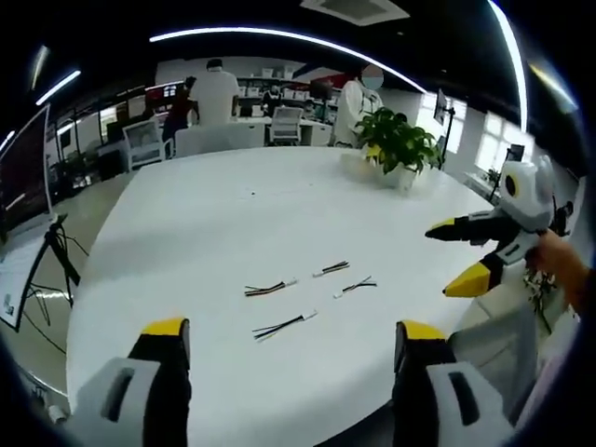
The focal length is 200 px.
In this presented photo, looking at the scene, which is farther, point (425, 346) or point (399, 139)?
point (399, 139)

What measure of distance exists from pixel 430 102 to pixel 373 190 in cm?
621.4

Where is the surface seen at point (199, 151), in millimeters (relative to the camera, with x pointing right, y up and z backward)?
(-551, 454, -962)

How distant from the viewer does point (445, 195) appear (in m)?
0.870

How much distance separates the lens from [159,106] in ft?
6.890

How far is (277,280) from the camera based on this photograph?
0.337 m

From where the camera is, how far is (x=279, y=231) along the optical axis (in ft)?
1.482

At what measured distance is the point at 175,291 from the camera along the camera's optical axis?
284 mm

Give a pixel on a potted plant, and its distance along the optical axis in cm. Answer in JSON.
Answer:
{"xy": [398, 155], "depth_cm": 66.5}

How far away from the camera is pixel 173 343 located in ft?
0.222

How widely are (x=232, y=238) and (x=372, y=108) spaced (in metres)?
1.687

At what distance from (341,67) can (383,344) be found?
701.1 centimetres

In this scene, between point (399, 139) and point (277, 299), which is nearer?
point (277, 299)

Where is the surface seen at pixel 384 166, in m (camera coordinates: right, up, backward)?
(0.347, 0.256, -0.694)

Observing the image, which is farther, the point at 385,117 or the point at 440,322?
the point at 385,117

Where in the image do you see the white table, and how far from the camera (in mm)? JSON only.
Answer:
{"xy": [205, 214], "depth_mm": 480}

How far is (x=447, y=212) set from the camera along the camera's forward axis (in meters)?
0.669

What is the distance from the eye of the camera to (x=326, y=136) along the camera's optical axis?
321.1cm

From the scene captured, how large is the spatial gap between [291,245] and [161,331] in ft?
1.141
